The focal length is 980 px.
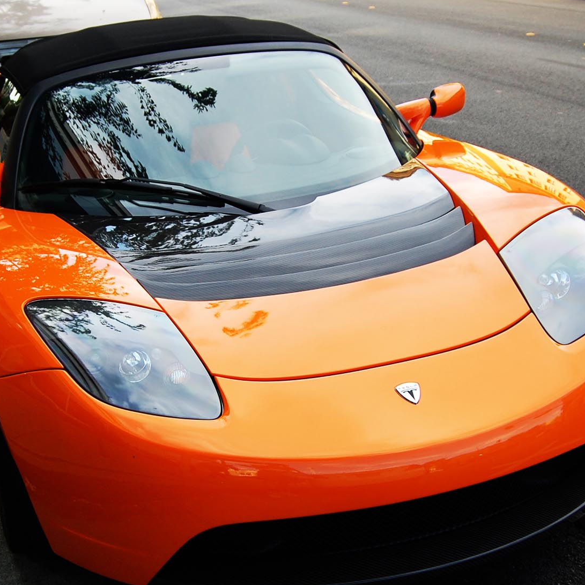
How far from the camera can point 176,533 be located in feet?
7.04

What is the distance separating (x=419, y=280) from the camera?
2.63 meters

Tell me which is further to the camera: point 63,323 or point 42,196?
point 42,196

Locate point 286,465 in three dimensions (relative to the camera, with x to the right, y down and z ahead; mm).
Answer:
(-14, 368, 2088)

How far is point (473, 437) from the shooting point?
2.15 m

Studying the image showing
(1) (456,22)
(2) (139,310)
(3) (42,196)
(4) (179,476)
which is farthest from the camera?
(1) (456,22)

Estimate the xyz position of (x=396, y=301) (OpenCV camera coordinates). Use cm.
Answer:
(27, 2, 253)

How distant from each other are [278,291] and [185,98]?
3.54 feet

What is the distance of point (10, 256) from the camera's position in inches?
111

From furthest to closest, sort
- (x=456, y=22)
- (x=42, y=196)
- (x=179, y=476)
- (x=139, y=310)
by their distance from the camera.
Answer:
(x=456, y=22), (x=42, y=196), (x=139, y=310), (x=179, y=476)

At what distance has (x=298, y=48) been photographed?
12.0 feet

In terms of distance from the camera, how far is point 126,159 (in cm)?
318

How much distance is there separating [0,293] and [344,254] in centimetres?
94

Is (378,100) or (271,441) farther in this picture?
(378,100)

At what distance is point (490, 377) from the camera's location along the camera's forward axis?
2.31 m

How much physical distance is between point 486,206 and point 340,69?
944 millimetres

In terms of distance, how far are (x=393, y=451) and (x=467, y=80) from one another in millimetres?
8370

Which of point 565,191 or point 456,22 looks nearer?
point 565,191

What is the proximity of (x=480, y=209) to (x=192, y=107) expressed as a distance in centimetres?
104

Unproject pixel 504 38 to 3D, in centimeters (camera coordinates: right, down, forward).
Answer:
(282, -339, 1315)

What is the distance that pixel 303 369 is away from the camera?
90.6 inches

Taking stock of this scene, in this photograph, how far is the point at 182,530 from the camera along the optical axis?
7.02 feet

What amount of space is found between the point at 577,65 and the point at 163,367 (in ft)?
30.6
